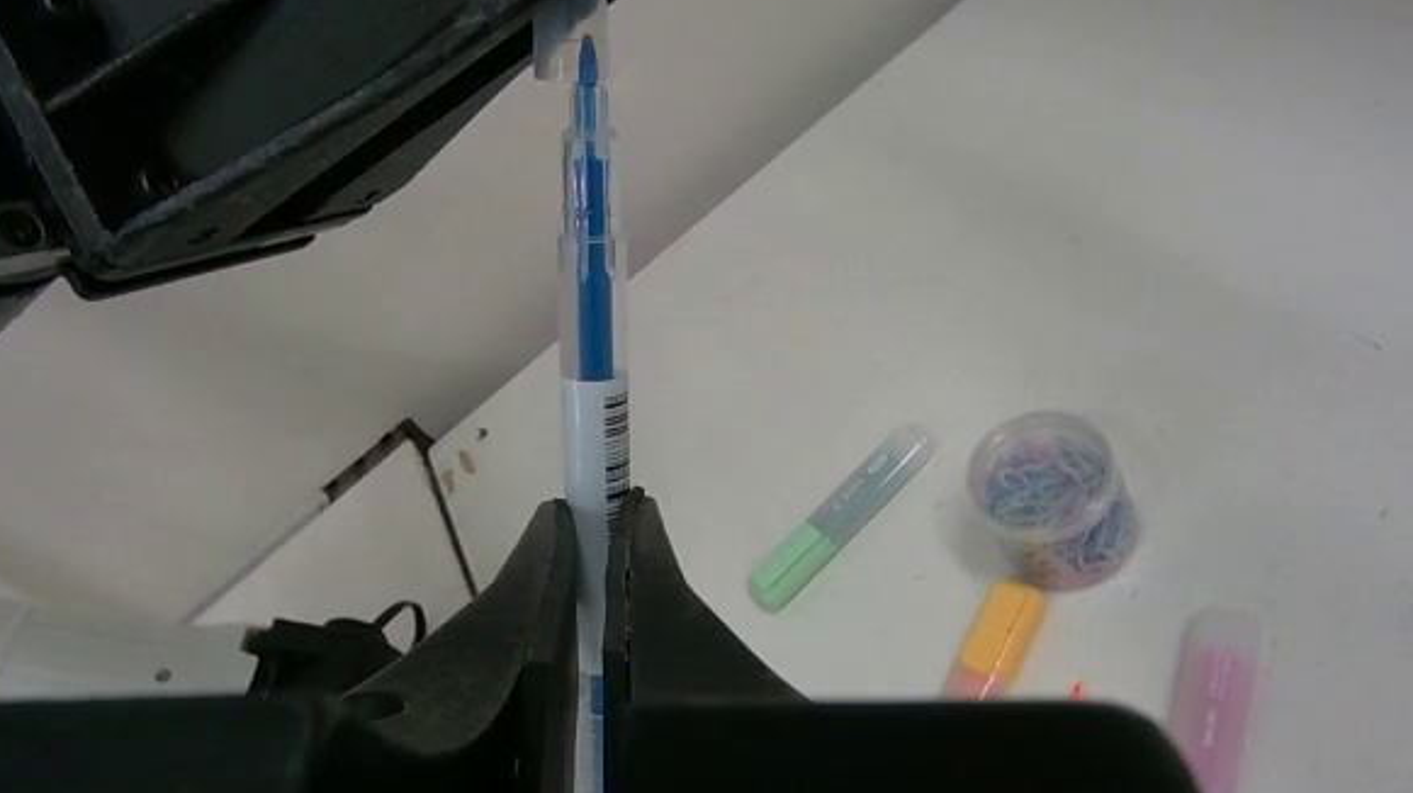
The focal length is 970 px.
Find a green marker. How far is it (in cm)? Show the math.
Location: (908, 451)
Edges: (756, 601), (928, 429)
Span in the image = sqrt((928 - 756)^2 + (601 - 429)^2) = 243 px
Actual span: about 12.3 cm
Depth = focal length * actual span / span in the image = 970 * 12.3 / 243 = 49.1 cm
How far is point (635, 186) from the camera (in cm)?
72.8
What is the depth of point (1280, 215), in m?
0.458
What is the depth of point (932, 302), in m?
0.545
